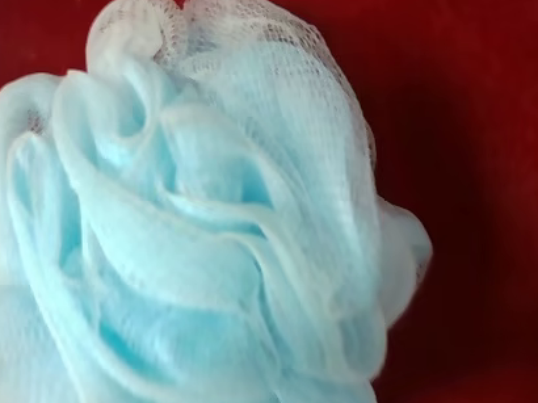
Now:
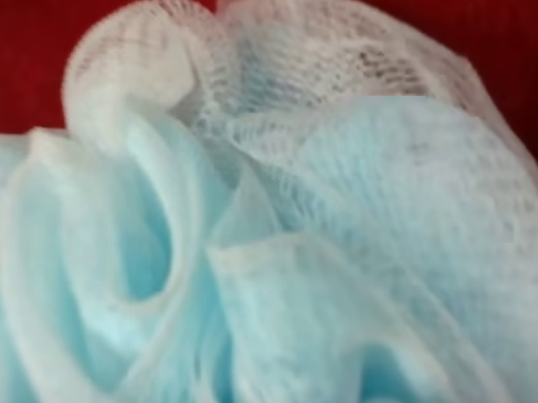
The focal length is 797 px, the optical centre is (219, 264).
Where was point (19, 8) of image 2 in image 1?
[55, 9]
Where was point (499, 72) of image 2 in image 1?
[370, 55]
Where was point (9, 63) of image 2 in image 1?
[47, 45]
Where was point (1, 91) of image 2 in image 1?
[41, 64]
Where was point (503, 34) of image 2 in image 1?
[371, 30]
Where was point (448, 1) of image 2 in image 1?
[336, 8]
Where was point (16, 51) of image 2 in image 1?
[52, 37]
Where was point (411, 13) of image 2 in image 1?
[313, 16]
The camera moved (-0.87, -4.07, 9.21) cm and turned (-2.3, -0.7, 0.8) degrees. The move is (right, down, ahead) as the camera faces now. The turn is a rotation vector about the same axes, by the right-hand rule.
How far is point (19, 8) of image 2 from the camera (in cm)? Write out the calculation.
In image 1: (55, 9)
Lens distortion: small
Without the rotation = (55, 9) rotated by (2.3, 0.7, -0.8) degrees = (59, -24)
Disparity in x = 59 - 19 = 40 px
Pixels from centre = 59 - 219 = -160 px
Depth = (focal length × move right - pixels from centre × move ahead) / disparity = (797 × (-0.87) - (-160) × 9.21) / 40 = (-693.39 - (-1473.6)) / 40 = 780.21 / 40 = 19.5 cm
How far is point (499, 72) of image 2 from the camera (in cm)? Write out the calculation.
In image 1: (370, 55)
Lens distortion: small
Without the rotation = (370, 55) rotated by (2.3, 0.7, -0.8) degrees = (379, 18)
Disparity in x = 379 - 499 = -120 px
Pixels from centre = 379 - 219 = 160 px
Depth = (focal length × move right - pixels from centre × move ahead) / disparity = (797 × (-0.87) - 160 × 9.21) / (-120) = (-693.39 - 1473.6) / (-120) = -2166.99 / (-120) = 18.1 cm
